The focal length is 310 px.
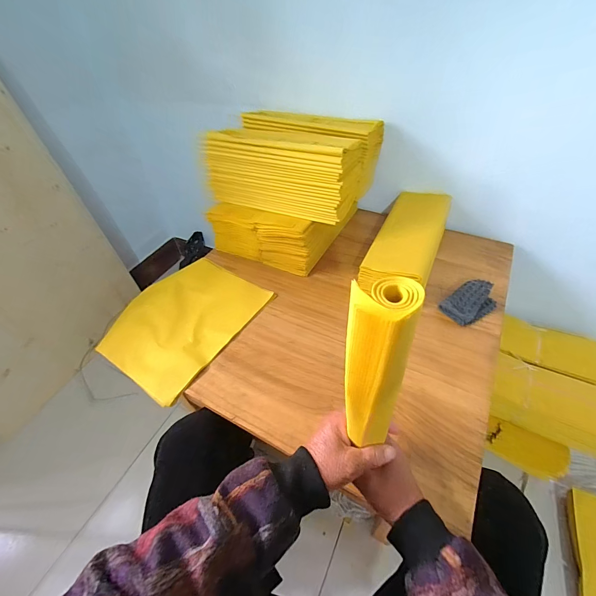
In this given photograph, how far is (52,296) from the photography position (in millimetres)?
940

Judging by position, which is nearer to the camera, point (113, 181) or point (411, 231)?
point (411, 231)

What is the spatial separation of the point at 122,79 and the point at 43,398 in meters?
1.044

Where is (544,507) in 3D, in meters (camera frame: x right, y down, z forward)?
(0.623, 0.531, 0.780)

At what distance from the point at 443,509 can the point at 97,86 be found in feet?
4.473

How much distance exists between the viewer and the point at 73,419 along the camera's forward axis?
93.0 centimetres

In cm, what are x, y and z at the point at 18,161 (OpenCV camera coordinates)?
(-75.6, -36.9, 83.3)

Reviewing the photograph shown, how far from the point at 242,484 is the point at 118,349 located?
0.417 metres

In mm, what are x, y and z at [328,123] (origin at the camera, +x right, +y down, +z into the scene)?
(68, -386, 684)

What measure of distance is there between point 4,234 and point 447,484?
115.2 cm

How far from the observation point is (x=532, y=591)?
369mm

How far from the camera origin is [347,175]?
0.598 metres

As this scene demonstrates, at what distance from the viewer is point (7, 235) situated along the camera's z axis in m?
0.833

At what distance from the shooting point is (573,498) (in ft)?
2.403

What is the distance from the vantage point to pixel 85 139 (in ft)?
3.279

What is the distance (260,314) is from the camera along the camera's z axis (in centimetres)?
63.7

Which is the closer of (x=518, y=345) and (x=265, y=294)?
(x=265, y=294)

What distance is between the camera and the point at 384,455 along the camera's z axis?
32.8cm

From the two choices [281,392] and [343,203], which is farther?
[343,203]

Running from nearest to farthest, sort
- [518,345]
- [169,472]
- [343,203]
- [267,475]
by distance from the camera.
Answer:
[267,475] < [169,472] < [343,203] < [518,345]

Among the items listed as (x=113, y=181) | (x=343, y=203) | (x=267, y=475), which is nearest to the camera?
(x=267, y=475)

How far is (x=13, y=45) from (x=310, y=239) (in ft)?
2.995

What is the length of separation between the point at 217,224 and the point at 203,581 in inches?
25.54
